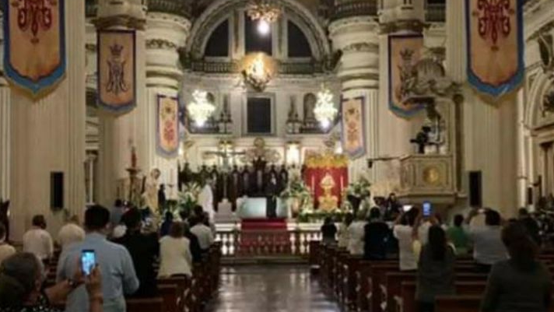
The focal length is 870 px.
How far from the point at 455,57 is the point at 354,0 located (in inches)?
661

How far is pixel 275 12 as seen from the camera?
1201 inches

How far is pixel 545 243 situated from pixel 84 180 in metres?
8.87

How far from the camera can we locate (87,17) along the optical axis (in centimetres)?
3024

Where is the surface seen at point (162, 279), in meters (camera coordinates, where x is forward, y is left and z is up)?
(10.60, 1.40, -1.51)

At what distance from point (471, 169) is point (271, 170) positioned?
1010 inches

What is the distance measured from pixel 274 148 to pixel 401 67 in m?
21.3

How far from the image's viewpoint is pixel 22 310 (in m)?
3.68

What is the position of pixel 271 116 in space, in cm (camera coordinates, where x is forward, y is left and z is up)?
(4405, 30, 200)

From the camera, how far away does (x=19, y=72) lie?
1308 centimetres

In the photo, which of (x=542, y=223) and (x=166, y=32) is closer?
(x=542, y=223)

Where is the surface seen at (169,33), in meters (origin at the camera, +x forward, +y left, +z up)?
(31.36, 3.86, 4.38)

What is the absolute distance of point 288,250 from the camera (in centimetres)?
2580

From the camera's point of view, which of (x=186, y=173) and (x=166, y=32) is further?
(x=186, y=173)

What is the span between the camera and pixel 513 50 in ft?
47.6

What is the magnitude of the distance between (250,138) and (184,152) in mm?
3497

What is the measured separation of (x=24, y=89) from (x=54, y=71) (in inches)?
20.8

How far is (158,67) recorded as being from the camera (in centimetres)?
3085

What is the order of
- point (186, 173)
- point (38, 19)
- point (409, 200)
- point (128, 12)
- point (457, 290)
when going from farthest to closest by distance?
point (186, 173), point (128, 12), point (409, 200), point (38, 19), point (457, 290)

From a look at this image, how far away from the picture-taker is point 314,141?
4327cm

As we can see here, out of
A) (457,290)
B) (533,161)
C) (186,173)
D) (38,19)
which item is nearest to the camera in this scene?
(457,290)

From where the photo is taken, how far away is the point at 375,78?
3176 cm
